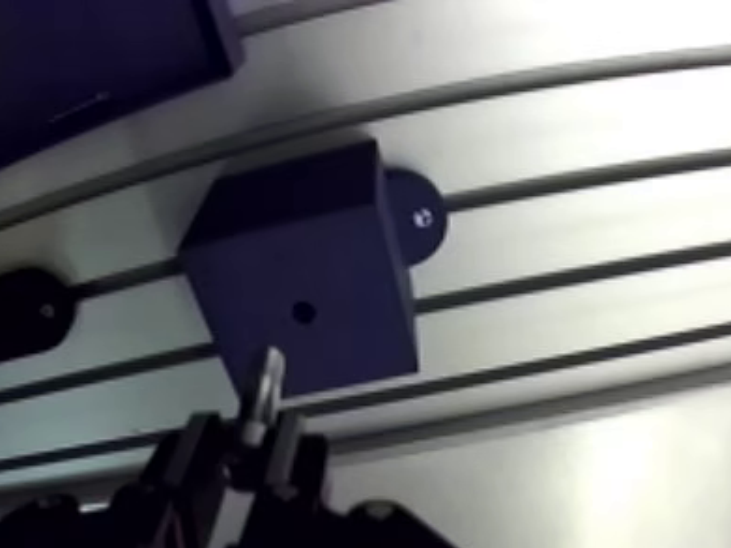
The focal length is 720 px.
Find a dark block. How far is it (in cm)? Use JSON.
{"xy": [298, 274], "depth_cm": 25.6}
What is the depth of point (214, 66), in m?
0.263
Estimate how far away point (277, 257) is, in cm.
25.2
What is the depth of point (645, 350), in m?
0.366
